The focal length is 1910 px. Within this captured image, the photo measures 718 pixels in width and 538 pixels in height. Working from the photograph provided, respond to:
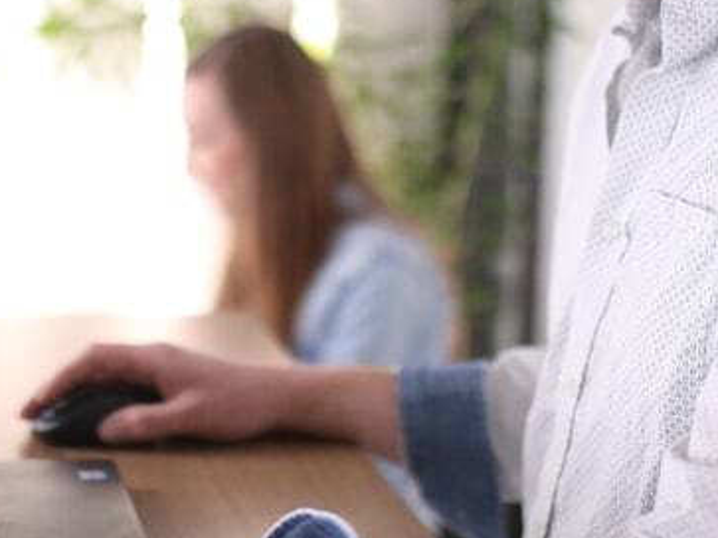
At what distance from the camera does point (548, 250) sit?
512 cm

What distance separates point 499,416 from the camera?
6.15 feet

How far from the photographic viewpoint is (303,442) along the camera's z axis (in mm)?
1817

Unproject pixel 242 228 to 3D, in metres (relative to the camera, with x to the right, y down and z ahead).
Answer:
(-0.18, -0.06, 2.99)

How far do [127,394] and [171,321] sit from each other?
2.10ft

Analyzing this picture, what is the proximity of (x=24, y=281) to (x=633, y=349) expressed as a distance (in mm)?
3974

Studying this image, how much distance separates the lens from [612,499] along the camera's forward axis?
53.5 inches

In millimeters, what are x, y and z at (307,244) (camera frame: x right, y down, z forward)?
(-80, -39, 2969)

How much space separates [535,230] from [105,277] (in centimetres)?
118

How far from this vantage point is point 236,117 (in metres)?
3.03

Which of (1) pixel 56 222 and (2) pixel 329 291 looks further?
(1) pixel 56 222

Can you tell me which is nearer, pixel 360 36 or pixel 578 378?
pixel 578 378

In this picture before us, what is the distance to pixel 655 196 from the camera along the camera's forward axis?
139 centimetres

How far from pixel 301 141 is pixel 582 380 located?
5.21 feet

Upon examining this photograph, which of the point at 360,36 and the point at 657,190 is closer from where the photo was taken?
the point at 657,190

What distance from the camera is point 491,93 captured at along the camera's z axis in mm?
5095

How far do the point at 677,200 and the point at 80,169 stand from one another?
3900 mm

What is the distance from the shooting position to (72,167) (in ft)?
16.8

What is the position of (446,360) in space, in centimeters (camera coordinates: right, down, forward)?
(13, 14, 301)

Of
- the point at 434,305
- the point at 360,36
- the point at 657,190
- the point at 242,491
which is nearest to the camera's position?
the point at 657,190

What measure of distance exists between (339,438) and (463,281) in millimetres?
3464

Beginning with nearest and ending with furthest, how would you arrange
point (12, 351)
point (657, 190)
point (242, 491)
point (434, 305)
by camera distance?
point (657, 190) < point (242, 491) < point (12, 351) < point (434, 305)

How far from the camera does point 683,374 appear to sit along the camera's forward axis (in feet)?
4.25
